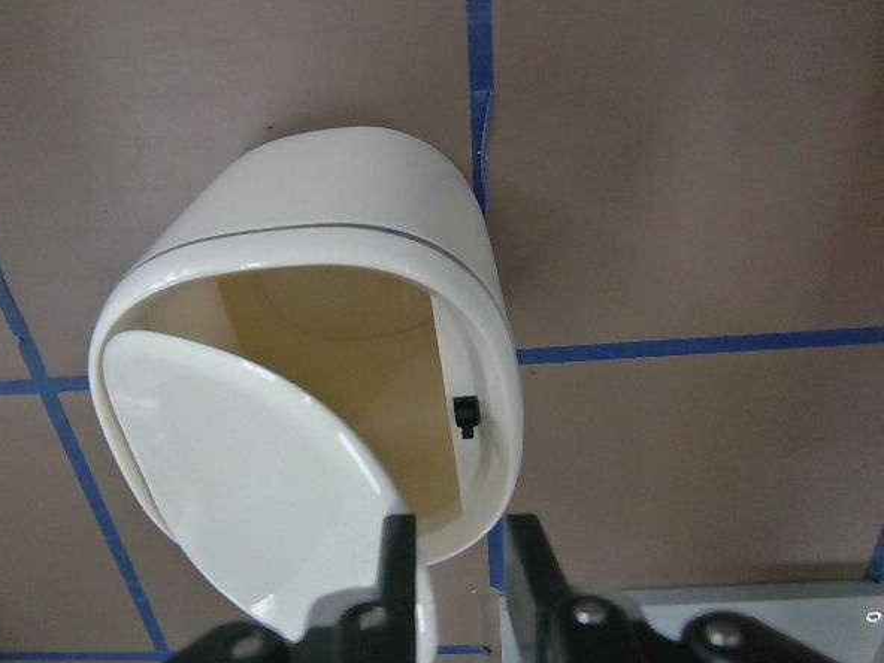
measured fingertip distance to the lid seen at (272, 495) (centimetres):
8
